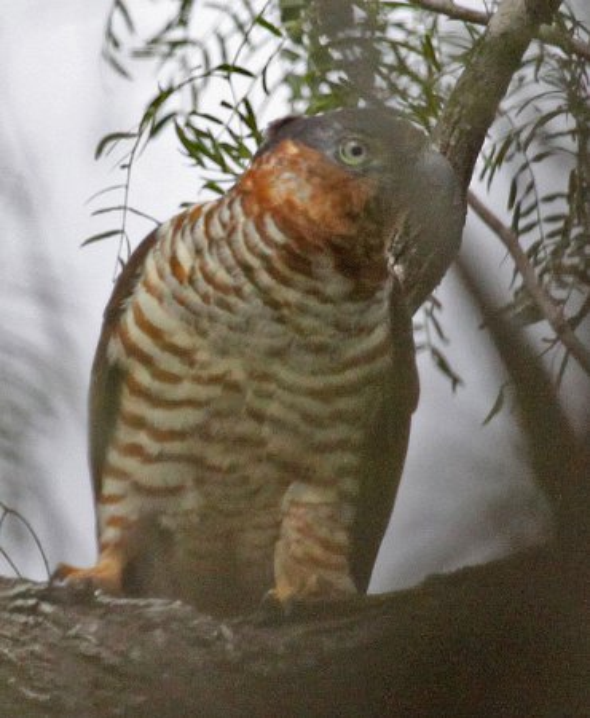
* **distance camera to the perched bird seen at (268,367) (centimetres):** 100
* **the spot at pixel (415,292) camera distance (centimetres):** 100
* **camera-to-spot at pixel (276,497) distance (centimetres):** 102
* **depth of the spot at pixel (150,412) (centimetres):** 102
* **the spot at pixel (104,415) depth (from camera) (centimetres):** 105
* **the perched bird seen at (268,367) to the spot at pixel (276,497) straight line (centimetres):** 7
